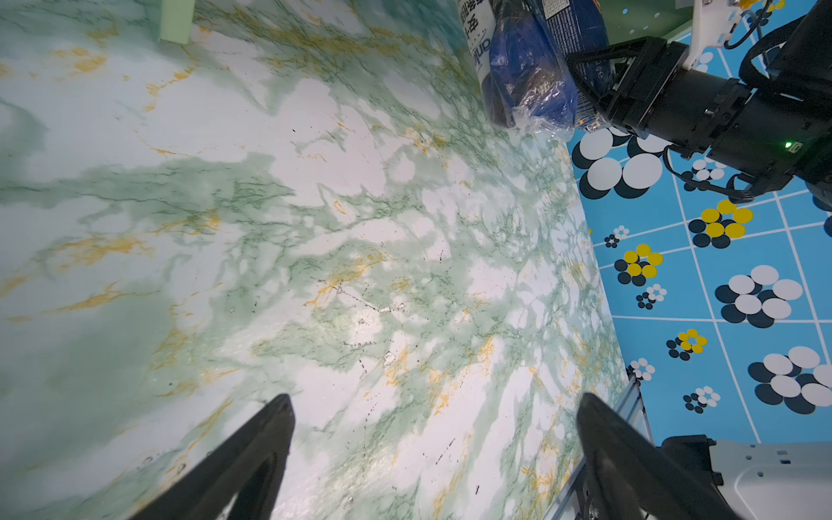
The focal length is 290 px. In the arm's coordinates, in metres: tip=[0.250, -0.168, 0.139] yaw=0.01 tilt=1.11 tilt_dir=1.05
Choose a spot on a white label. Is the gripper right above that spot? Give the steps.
White label: at (475, 20)
Where the gripper would land: (282, 396)
Error right in the picture ≈ 0.019 m
Error up in the picture ≈ 0.191 m
Picture right, in the arm's axes = (cos(yaw), sin(yaw)) = (cos(0.01), sin(0.01)) = (1.000, 0.010)
Picture up, in the arm's axes = (-sin(yaw), cos(yaw)) = (-0.010, 1.000)
Move = error right × picture right + error up × picture up = 0.019 × (1.000, 0.010) + 0.191 × (-0.010, 1.000) = (0.017, 0.191) m
Goal = tip + move = (0.250, -0.168) + (0.017, 0.191) = (0.267, 0.023) m
Distance to move = √(0.017² + 0.191²) = 0.192 m
Lined up (within 0.02 m)? 0.192 ≥ 0.02, so no
